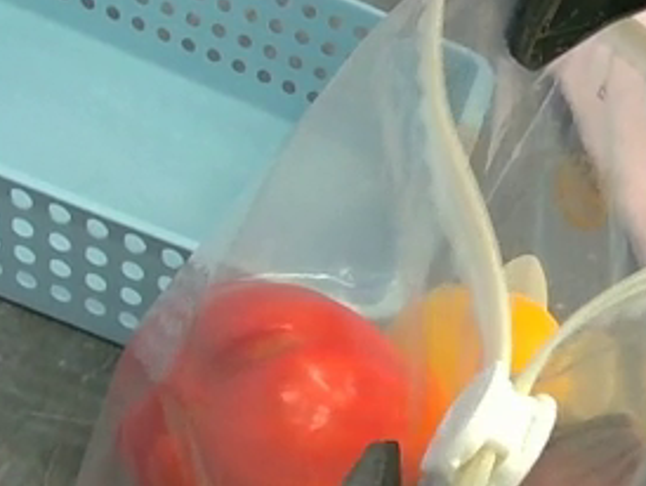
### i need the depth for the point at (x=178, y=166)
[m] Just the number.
0.490

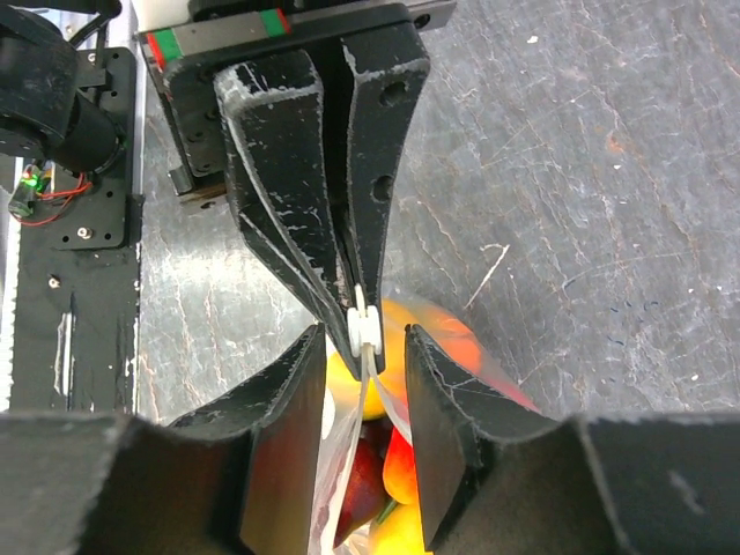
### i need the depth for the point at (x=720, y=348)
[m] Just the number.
0.372

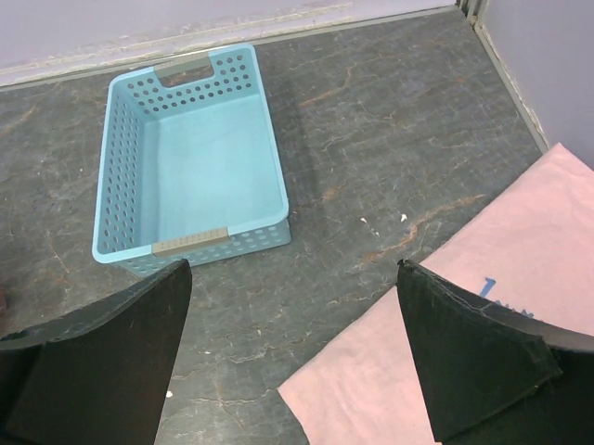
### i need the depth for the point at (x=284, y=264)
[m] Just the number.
0.424

